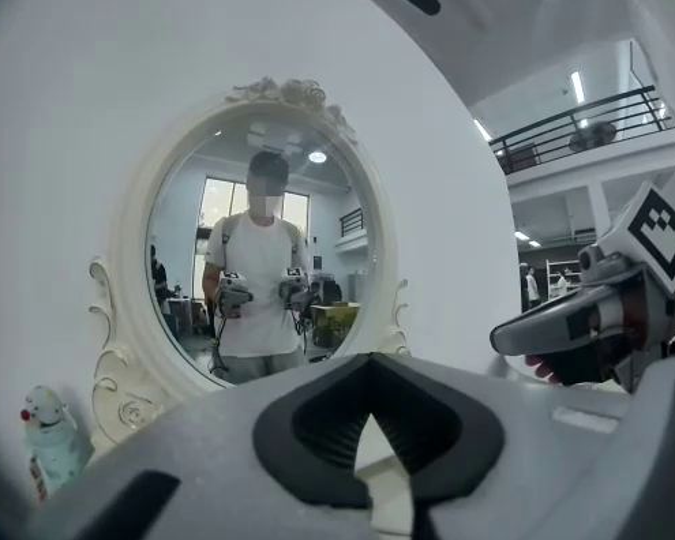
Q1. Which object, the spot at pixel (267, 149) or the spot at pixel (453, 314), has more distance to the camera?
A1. spot at pixel (453, 314)

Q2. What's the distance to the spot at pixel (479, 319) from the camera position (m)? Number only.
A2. 0.768

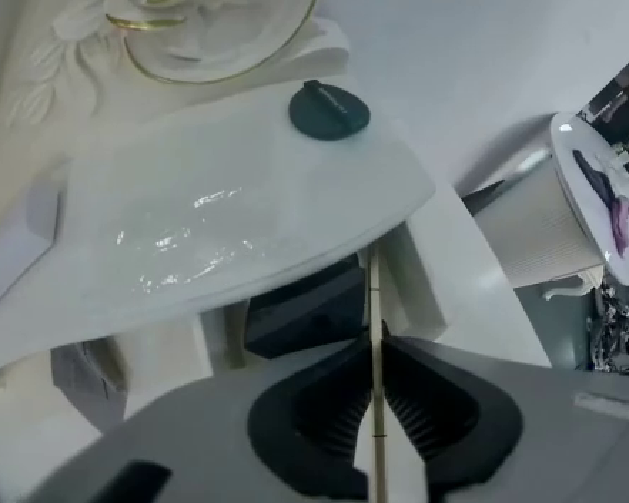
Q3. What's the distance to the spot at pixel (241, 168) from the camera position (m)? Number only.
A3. 0.118

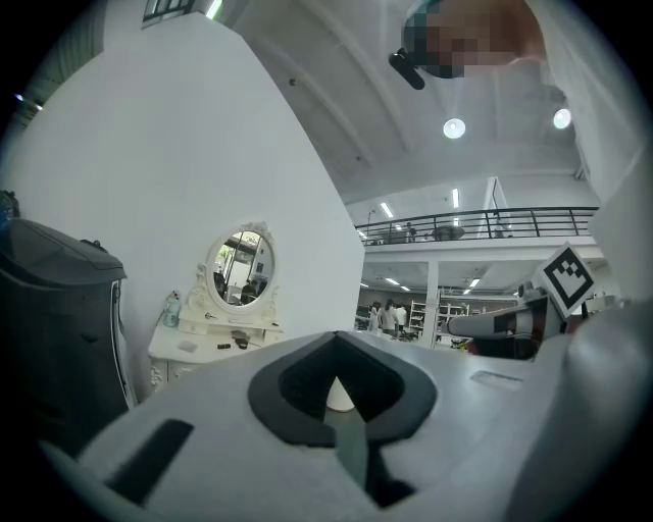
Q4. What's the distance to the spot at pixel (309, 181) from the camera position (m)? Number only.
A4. 1.588

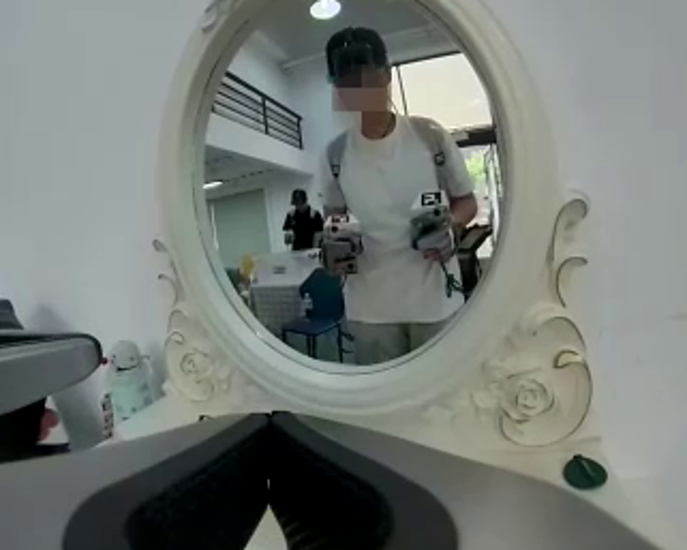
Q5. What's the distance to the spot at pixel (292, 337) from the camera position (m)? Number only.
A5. 0.500

